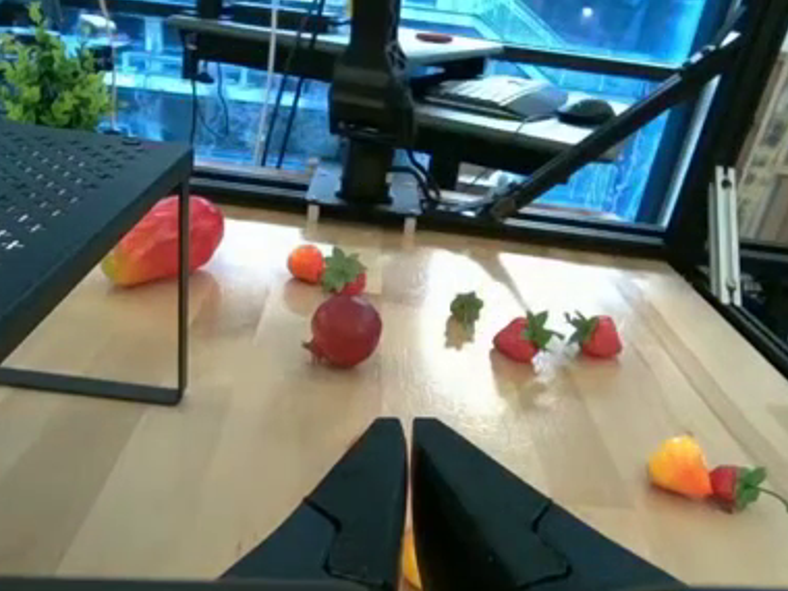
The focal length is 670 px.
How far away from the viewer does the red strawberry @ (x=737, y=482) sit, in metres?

0.372 metres

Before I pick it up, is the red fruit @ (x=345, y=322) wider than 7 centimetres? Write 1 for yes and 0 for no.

0

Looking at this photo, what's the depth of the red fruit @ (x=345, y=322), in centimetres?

45.0 centimetres

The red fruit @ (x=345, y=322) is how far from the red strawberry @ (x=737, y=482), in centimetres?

24.8 centimetres

